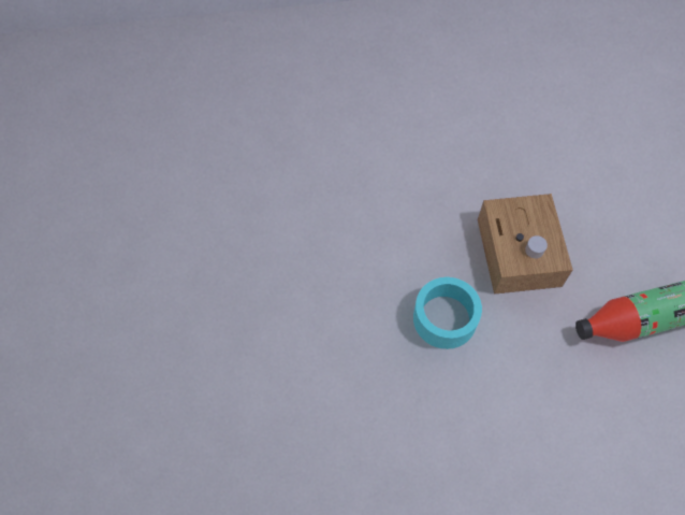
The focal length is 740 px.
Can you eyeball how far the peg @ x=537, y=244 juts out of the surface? 20 mm.
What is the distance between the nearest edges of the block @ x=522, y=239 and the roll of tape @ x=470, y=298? 41 mm.
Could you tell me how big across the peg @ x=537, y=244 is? 28 mm.
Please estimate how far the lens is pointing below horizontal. 63 deg.
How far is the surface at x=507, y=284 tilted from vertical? 0 deg.
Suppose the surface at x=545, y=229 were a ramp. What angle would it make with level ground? 0 deg.
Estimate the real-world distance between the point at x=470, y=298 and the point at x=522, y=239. 123 mm.
